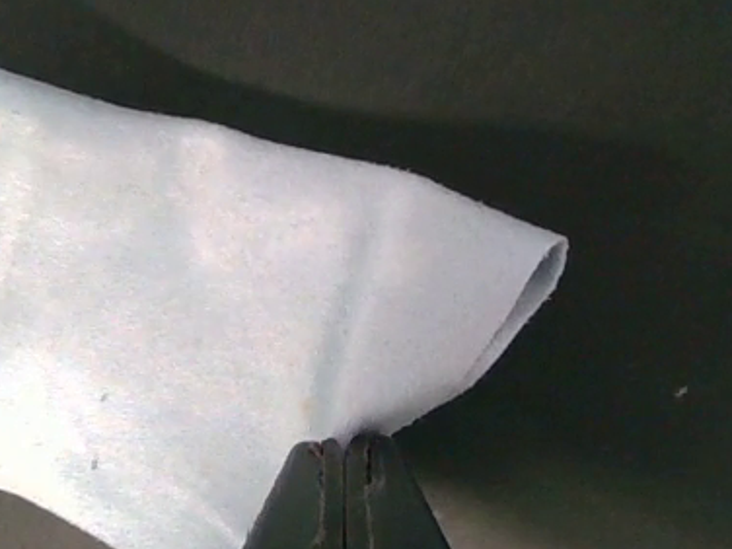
How far off is the spot at (310, 281) from whoever took this picture (centimeters)? 10.2 cm
How far off is the spot at (37, 246) from whoever took this picture (centimeters)? 10.7 cm
How far off is the spot at (450, 528) from whoever took this picture (centimeters)? 13.3 cm
How far off is the spot at (731, 475) from whoever took this picture (centimeters)? 12.6 cm
How far off is the spot at (540, 166) from whoever took this picture (centimeters)? 12.7 cm
How far off is the spot at (8, 542) from whoever took this picture (centimeters)? 14.5 cm
Let me know the depth of the spot at (193, 57). In centimeters, please. 13.3 cm
How much distance lies between the spot at (37, 246) and the spot at (731, 475), point to point (centimeters)? 11.3 cm
